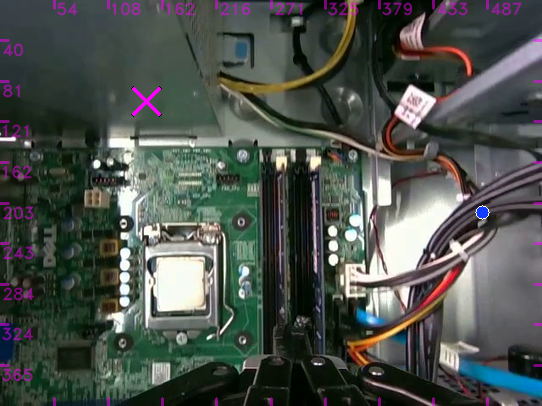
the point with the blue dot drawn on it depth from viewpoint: 6 inches
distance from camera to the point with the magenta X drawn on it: 6 inches
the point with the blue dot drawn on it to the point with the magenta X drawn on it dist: 7 inches
